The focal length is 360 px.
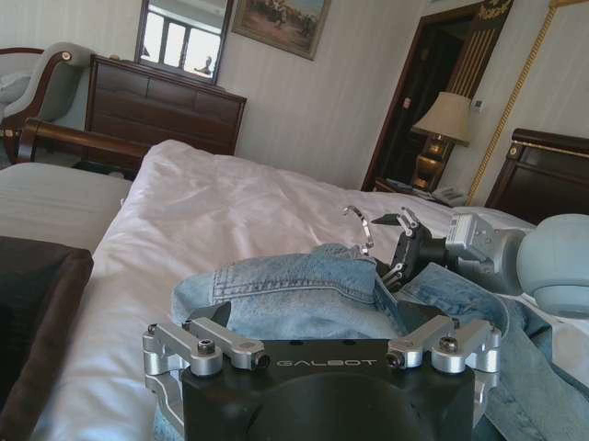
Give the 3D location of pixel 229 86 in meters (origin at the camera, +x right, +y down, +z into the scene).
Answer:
(-0.623, -1.309, 3.365)

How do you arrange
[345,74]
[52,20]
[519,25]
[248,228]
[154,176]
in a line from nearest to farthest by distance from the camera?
[248,228], [154,176], [519,25], [52,20], [345,74]

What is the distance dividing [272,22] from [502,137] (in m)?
2.17

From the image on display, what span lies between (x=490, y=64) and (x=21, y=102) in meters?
3.29

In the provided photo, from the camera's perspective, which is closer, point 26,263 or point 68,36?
point 26,263

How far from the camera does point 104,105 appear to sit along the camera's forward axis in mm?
2758

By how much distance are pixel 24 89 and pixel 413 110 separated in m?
3.34

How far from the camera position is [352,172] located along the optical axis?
3978 millimetres

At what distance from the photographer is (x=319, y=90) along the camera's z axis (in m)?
3.57

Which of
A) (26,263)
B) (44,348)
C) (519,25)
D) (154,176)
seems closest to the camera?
(44,348)

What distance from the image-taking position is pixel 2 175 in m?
1.20

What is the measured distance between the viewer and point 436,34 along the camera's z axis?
3502 mm

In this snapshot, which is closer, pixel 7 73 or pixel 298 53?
pixel 7 73

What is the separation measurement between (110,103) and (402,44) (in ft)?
9.10

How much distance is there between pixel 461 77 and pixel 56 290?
3.17m

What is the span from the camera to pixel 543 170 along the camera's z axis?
6.978 ft

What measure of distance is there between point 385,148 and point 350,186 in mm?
546

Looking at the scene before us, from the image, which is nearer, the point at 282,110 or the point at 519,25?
the point at 519,25

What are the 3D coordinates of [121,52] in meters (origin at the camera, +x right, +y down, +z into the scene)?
(-1.489, -1.483, 3.048)

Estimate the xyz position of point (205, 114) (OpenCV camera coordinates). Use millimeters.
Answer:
(-745, -927, 2967)

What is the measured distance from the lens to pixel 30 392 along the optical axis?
28.8cm

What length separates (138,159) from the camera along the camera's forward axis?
5.112 feet

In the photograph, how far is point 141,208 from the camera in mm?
789
